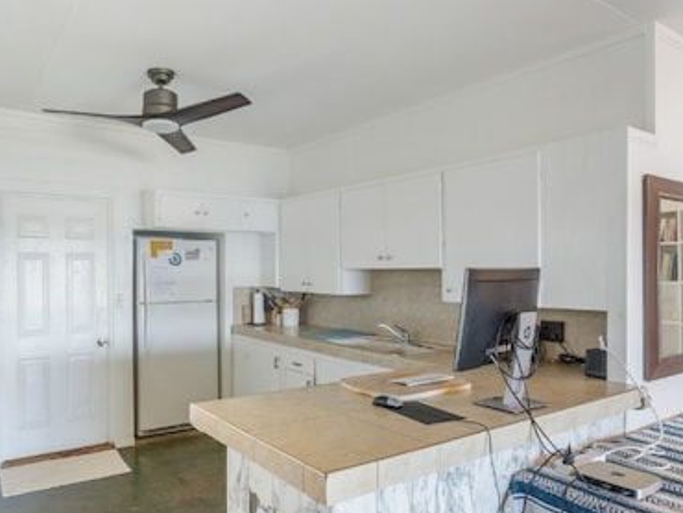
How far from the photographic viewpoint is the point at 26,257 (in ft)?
11.6

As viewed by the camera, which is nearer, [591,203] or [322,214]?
[591,203]

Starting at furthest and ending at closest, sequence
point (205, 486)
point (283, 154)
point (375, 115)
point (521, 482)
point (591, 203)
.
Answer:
point (283, 154) → point (375, 115) → point (205, 486) → point (591, 203) → point (521, 482)

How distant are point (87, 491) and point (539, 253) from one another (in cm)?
304

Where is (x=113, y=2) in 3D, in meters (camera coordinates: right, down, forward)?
(-1.00, -1.10, 2.15)

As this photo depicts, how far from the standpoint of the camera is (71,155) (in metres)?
3.74

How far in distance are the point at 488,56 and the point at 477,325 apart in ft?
5.83

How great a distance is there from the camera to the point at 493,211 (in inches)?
121

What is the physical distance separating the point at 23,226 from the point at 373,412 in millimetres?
3041

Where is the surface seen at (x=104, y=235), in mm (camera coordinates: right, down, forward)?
(-1893, -167, 3903)

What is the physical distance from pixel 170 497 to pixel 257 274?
2.21 meters

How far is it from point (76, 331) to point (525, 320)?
10.5 ft

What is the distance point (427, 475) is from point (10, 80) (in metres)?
3.14

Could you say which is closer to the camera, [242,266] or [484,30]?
[484,30]

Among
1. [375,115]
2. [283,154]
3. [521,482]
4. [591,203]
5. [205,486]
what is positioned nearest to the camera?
[521,482]

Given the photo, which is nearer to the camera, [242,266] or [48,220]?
[48,220]

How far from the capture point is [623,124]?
2.90m

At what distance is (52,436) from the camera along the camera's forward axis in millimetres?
3648

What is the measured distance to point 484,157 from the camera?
10.5ft

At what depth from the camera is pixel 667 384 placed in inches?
112

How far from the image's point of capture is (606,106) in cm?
296

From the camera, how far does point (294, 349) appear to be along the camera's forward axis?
3980mm

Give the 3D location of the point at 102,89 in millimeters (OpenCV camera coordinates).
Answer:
(-1533, -1065, 3141)
